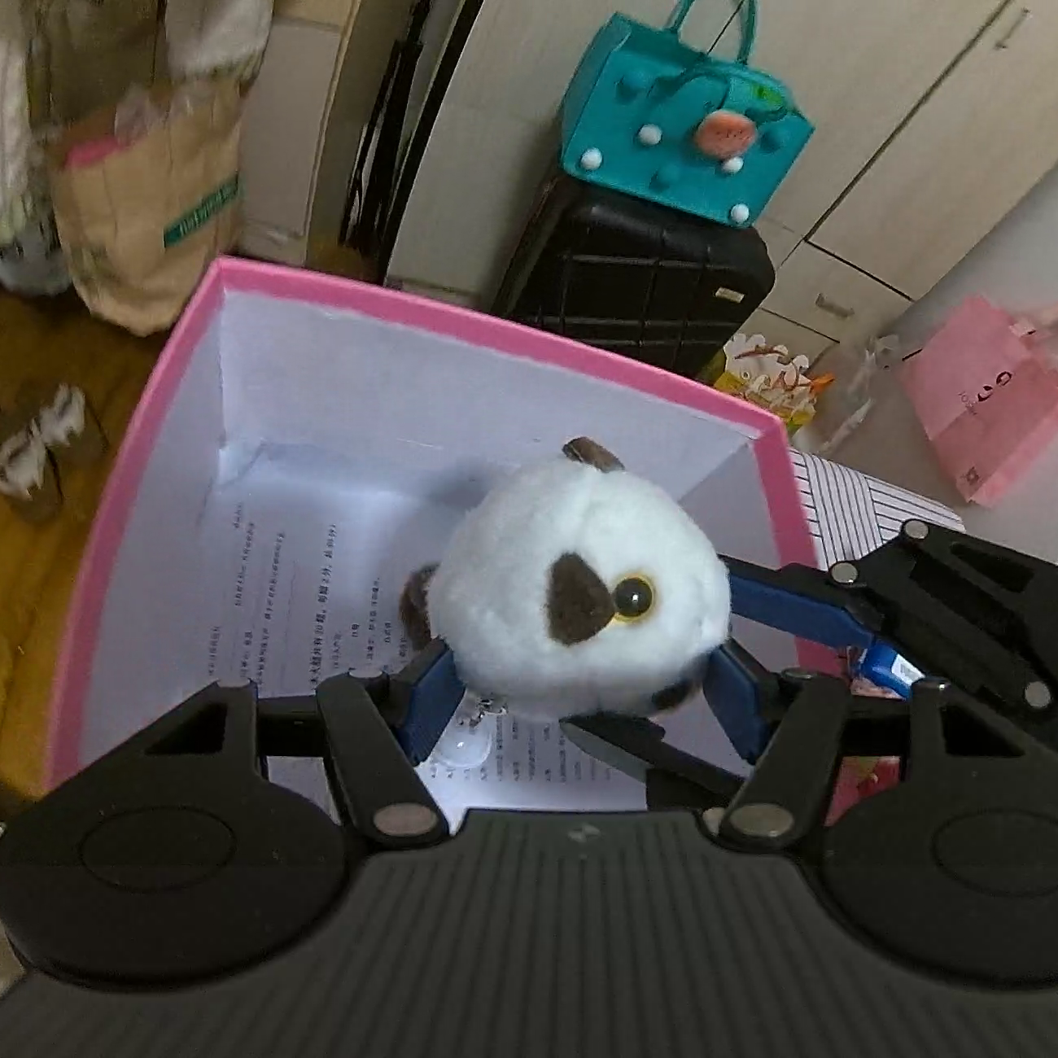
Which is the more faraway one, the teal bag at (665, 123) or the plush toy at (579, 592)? teal bag
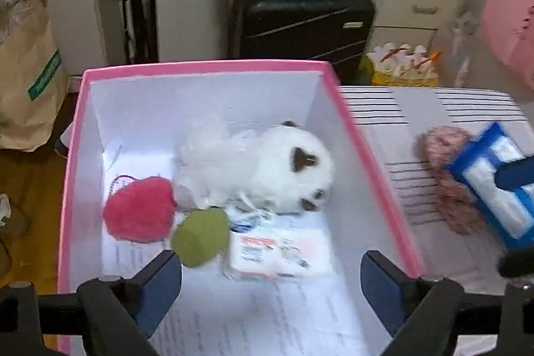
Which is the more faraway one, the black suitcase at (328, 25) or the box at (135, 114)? black suitcase
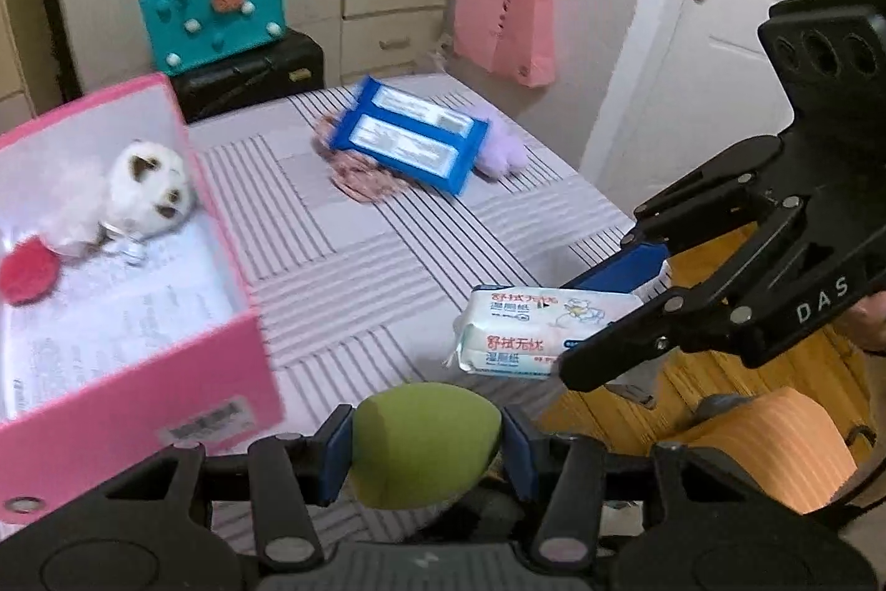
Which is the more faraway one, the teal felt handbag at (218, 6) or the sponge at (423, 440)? teal felt handbag
